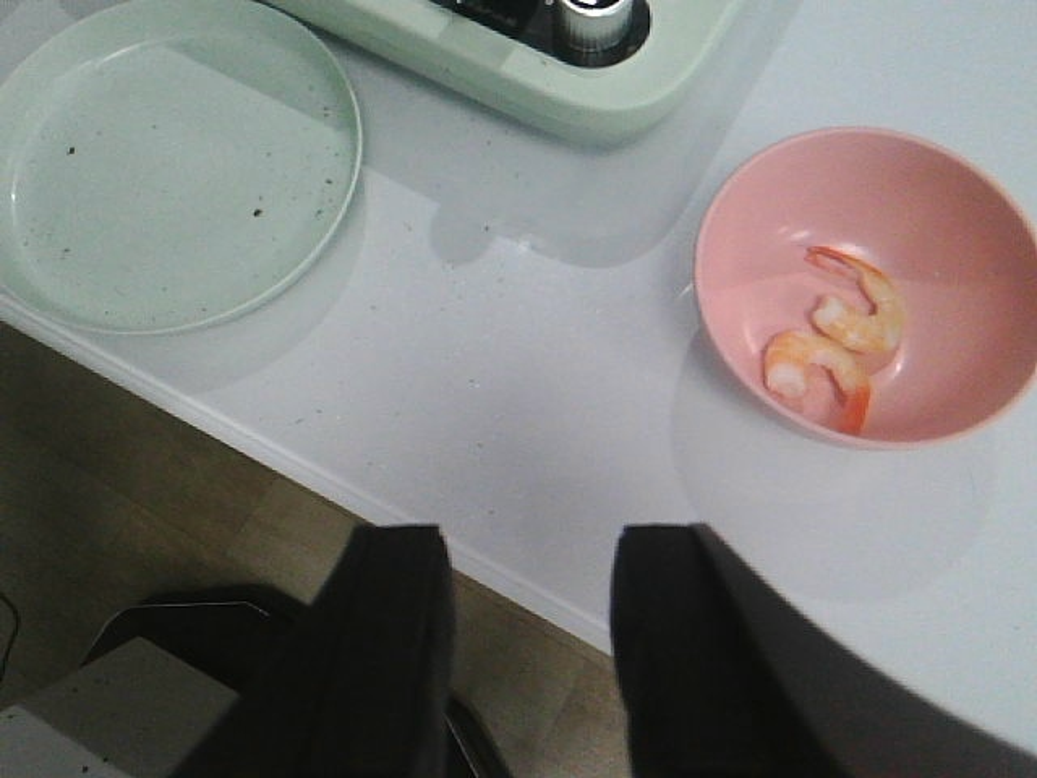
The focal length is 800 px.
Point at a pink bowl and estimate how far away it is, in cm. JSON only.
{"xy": [883, 195], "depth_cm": 34.5}
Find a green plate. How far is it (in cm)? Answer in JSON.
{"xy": [182, 133], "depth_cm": 39.6}
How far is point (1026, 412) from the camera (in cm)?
35.2
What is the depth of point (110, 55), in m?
0.410
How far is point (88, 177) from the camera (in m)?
0.390
